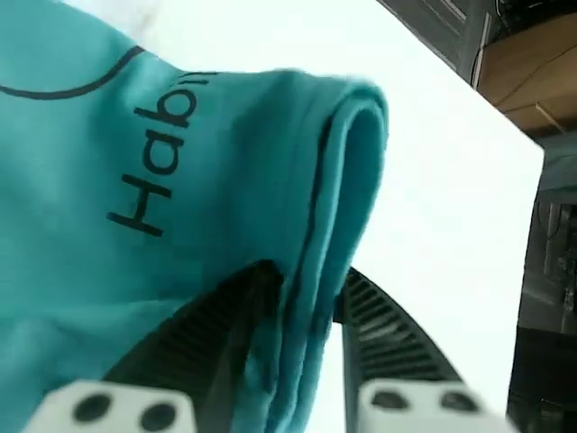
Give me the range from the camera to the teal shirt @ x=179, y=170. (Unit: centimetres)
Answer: 14.8 centimetres, roughly.
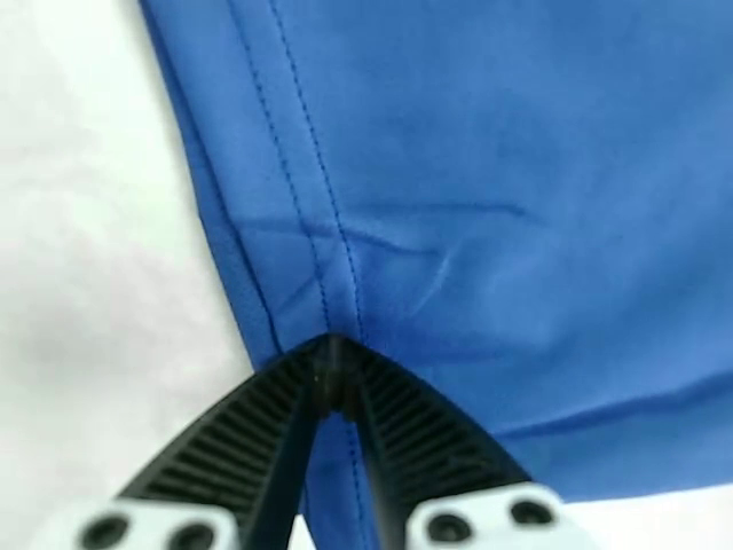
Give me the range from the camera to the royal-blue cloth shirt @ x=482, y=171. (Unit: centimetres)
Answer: 11.4 centimetres, roughly.
